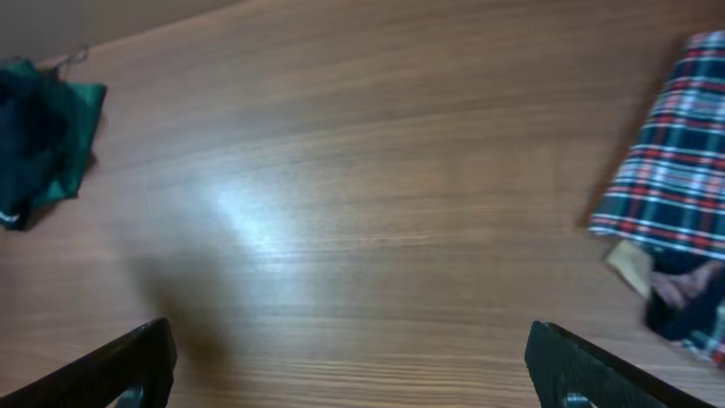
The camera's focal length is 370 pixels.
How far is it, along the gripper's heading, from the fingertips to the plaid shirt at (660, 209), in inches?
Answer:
Roughly 8.7 inches
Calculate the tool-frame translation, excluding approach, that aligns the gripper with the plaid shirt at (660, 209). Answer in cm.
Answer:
26.5 centimeters to the right, 6.7 centimeters down
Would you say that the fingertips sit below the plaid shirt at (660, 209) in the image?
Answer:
Yes
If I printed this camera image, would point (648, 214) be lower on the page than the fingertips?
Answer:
No
